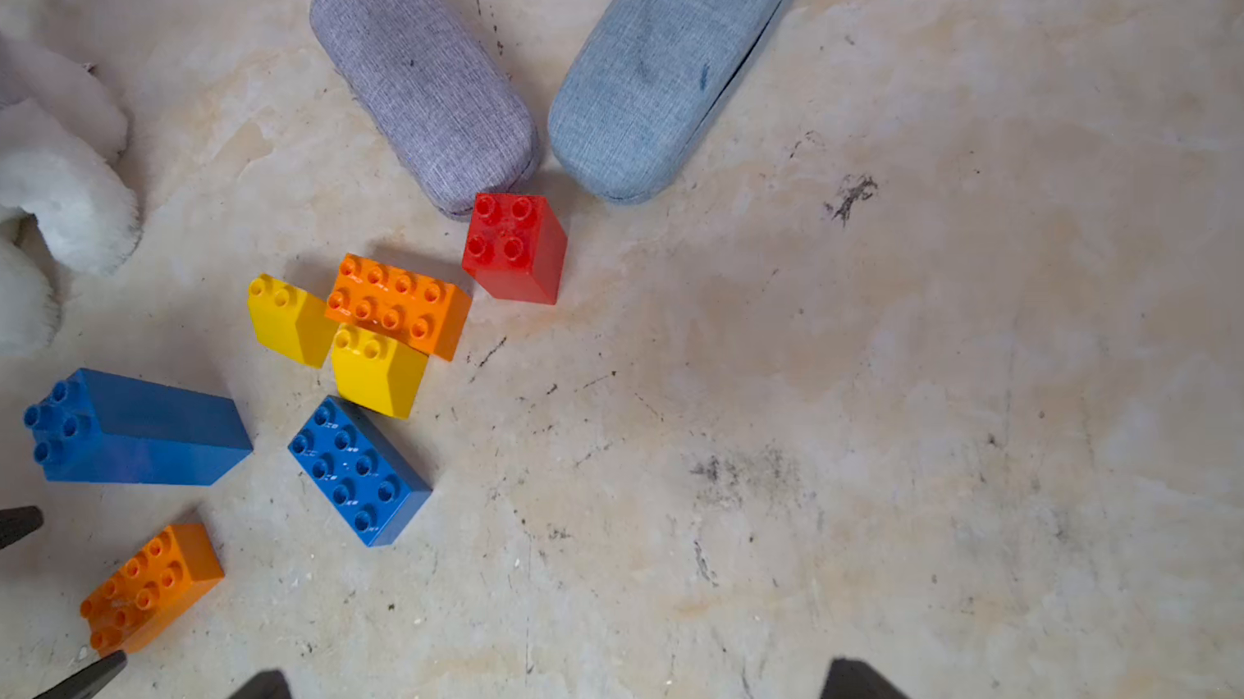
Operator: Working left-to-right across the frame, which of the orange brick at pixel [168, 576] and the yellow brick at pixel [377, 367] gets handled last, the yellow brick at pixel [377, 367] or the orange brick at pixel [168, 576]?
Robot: The yellow brick
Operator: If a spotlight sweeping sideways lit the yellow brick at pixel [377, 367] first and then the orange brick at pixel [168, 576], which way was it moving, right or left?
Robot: Left
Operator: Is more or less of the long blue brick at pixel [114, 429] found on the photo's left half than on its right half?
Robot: More
